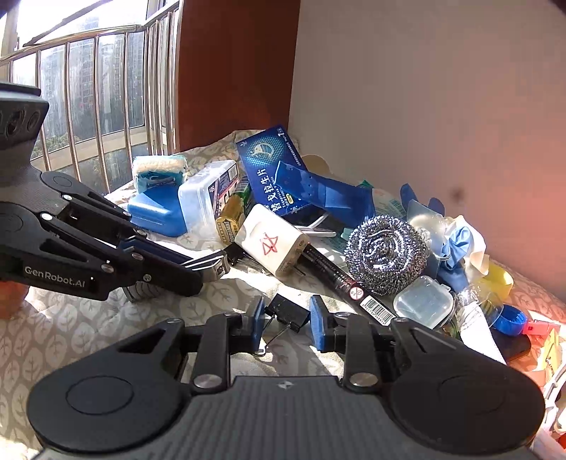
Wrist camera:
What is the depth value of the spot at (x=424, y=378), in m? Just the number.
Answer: 0.053
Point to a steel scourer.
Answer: (x=386, y=258)
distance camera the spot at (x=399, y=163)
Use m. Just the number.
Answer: 0.325
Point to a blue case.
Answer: (x=156, y=212)
